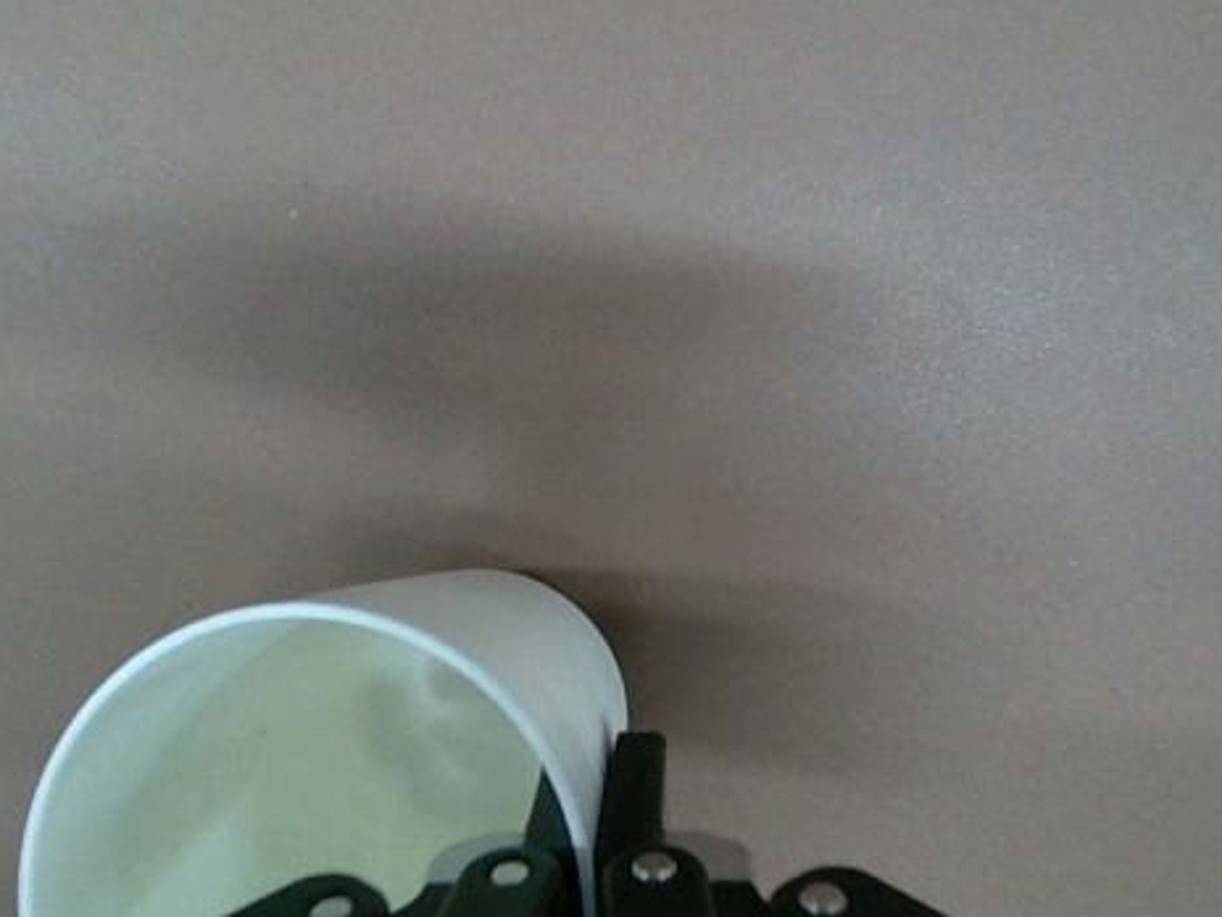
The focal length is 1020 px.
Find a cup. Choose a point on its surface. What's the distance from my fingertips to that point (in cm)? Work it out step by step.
Where the fingertips would meet: at (605, 789), depth ≈ 16.4 cm
Cup: at (370, 728), depth ≈ 20.4 cm
Ahead = object depth - fingertip depth = 20.4 - 16.4 = 4.0 cm
Right of the fingertips ≈ -5.0 cm
Down from the fingertips ≈ 0.2 cm
Straight-line distance = sqrt(ahead^2 + right^2 + down^2) = sqrt(4.0^2 + (-5.0)^2 + 0.2^2) = 6.4 cm
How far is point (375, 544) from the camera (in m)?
0.206
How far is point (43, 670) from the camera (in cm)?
21.4
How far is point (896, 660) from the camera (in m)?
0.200
